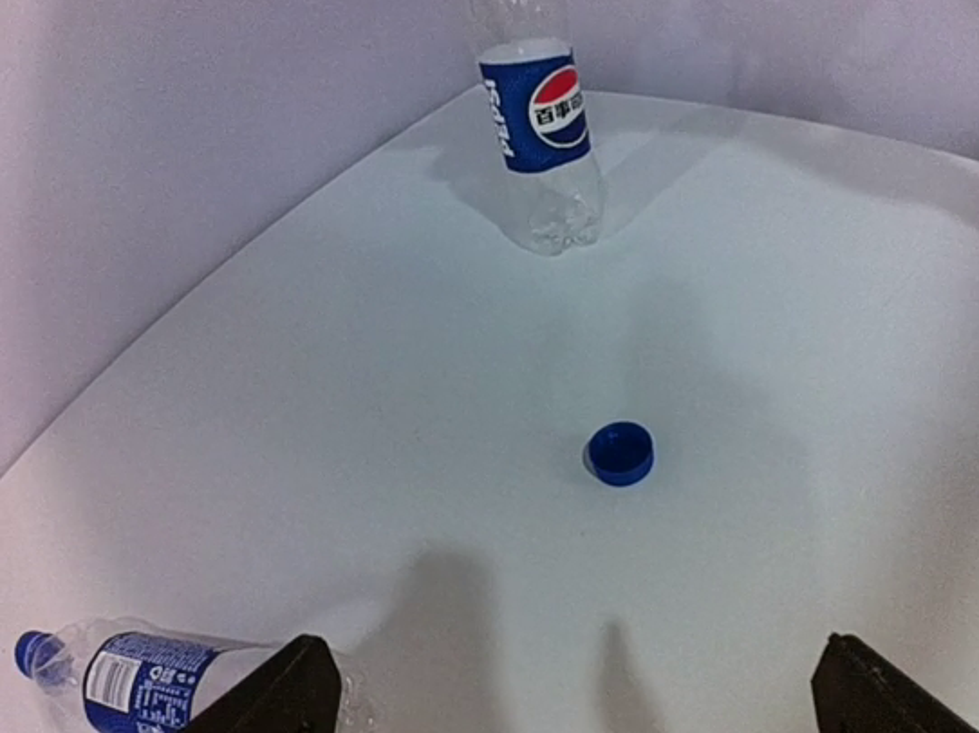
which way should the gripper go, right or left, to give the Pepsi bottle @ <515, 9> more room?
right
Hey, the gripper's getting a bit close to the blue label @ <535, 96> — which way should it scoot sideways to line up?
left
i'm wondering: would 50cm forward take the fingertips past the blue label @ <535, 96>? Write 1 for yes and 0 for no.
1
